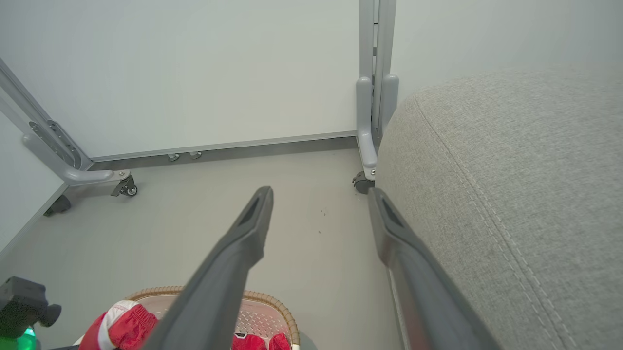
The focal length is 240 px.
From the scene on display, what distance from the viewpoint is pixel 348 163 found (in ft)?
2.398

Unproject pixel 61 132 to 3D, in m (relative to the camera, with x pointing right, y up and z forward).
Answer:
(-0.810, 0.139, 0.737)

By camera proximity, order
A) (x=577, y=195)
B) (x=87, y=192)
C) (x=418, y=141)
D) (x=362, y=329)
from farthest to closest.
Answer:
(x=87, y=192), (x=362, y=329), (x=418, y=141), (x=577, y=195)

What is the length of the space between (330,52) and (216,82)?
12.29 inches

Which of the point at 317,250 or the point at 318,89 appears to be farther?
the point at 318,89

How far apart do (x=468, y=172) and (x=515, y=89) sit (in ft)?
0.438

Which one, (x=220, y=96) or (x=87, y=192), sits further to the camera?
(x=87, y=192)

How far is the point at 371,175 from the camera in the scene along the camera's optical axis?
23.85 inches

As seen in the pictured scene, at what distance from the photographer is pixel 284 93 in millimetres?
658

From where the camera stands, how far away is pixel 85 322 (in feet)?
1.600

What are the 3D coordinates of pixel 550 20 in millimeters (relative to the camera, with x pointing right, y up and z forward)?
(546, 356, 516)

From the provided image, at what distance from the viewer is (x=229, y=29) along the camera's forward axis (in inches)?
21.78

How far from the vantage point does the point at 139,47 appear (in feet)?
1.904

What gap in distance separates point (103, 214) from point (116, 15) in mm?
562

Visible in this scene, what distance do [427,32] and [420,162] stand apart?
45.2 cm

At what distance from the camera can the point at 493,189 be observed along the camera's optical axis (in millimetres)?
188

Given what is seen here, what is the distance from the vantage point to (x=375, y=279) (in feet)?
1.555

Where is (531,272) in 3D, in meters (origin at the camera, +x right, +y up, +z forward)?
(0.136, -0.060, 0.143)

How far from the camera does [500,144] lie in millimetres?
209

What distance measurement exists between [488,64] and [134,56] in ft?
2.935

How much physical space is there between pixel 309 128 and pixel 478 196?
1.896 feet

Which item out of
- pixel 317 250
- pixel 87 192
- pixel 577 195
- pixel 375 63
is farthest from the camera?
pixel 87 192

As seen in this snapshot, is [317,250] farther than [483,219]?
Yes
